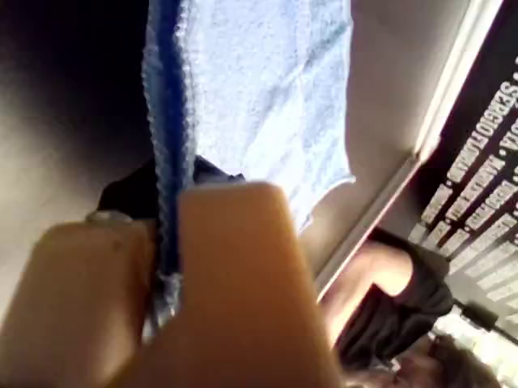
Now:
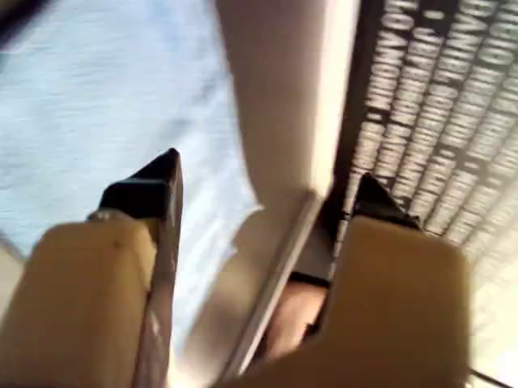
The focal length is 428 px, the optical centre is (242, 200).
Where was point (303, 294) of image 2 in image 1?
[376, 256]
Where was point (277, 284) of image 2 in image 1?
[350, 250]
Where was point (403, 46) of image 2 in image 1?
out of view
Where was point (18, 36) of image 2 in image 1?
out of view
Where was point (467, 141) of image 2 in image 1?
out of view
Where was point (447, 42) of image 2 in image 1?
out of view
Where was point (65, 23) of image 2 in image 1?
out of view
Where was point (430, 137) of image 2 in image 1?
out of view
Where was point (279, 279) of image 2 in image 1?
[354, 245]
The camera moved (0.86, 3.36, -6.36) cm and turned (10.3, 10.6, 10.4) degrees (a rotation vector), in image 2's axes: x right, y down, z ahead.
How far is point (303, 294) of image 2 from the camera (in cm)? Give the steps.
In image 1: (376, 256)
Lens distortion: small
Corrected for the turn = (376, 256) rotated by (-10.3, -10.6, -10.4) degrees = (311, 314)
Disparity in y = 314 - 294 = 20 px
Pixels from centre = 314 - 200 = 114 px
Depth = (focal length * move down - pixels from centre * move ahead) / disparity = (428 * 3.36 - 114 * (-6.36)) / 20 = (1438.08 - (-725.04)) / 20 = 2163.12 / 20 = 108.2 cm
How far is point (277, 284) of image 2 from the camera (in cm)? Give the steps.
In image 1: (350, 250)
Lens distortion: small
Corrected for the turn = (350, 250) rotated by (-10.3, -10.6, -10.4) degrees = (285, 314)
Disparity in y = 314 - 284 = 30 px
Pixels from centre = 314 - 200 = 114 px
Depth = (focal length * move down - pixels from centre * move ahead) / disparity = (428 * 3.36 - 114 * (-6.36)) / 30 = (1438.08 - (-725.04)) / 30 = 2163.12 / 30 = 72.1 cm
